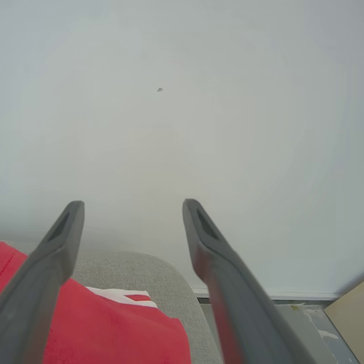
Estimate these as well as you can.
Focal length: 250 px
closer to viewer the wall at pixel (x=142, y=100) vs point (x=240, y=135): the wall at pixel (x=142, y=100)
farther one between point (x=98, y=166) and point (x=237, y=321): point (x=98, y=166)
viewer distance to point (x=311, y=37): 0.378 m
